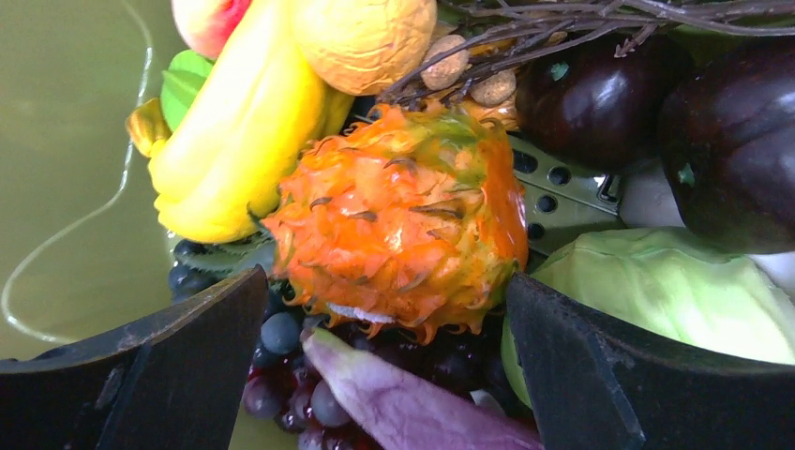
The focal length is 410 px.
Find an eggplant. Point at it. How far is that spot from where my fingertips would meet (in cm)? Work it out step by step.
Where the fingertips would meet: at (384, 280), depth ≈ 14.9 cm
Eggplant: at (727, 114), depth ≈ 10.8 cm
Forward = object depth − fingertip depth = 10.8 − 14.9 = -4.1 cm
Right of the fingertips ≈ 9.3 cm
Down from the fingertips ≈ -4.9 cm
Distance = √(forward² + right² + down²) = √((-4.1)² + 9.3² + (-4.9)²) = 11.3 cm
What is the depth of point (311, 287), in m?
0.151
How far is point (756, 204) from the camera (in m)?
0.107
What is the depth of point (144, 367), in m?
0.078
